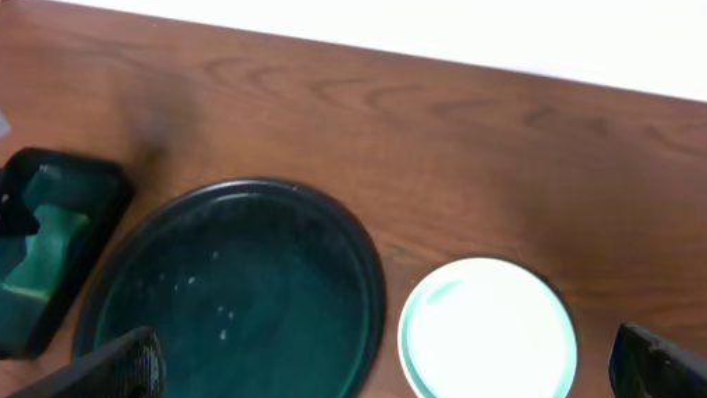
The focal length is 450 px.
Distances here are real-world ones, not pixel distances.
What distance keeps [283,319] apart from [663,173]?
524 mm

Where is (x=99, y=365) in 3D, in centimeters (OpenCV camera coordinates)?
(-4.3, 2.8, 7.8)

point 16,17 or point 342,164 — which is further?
point 16,17

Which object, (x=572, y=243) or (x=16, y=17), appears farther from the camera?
(x=16, y=17)

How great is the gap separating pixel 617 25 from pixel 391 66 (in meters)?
0.324

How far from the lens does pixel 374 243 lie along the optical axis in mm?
578

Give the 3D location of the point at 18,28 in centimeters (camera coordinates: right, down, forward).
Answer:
(-63.5, -32.4, 88.8)

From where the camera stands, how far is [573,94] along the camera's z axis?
0.656 m

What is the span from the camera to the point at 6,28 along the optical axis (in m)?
0.892

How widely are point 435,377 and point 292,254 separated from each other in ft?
0.746

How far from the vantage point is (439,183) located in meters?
0.609

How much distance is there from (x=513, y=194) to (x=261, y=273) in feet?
1.119

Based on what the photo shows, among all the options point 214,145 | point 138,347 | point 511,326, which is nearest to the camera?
point 138,347

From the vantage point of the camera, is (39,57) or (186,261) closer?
(186,261)

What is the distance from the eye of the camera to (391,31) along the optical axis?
27.64 inches

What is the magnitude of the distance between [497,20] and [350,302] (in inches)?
17.09

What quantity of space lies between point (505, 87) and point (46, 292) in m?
0.683

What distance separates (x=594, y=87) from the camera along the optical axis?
2.154 feet

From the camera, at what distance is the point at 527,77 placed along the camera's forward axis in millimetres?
681

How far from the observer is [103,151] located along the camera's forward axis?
71.0 cm

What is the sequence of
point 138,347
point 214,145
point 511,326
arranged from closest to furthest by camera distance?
point 138,347 → point 511,326 → point 214,145

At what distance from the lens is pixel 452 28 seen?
0.659 m

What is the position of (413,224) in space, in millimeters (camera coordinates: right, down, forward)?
(79, 33, 585)
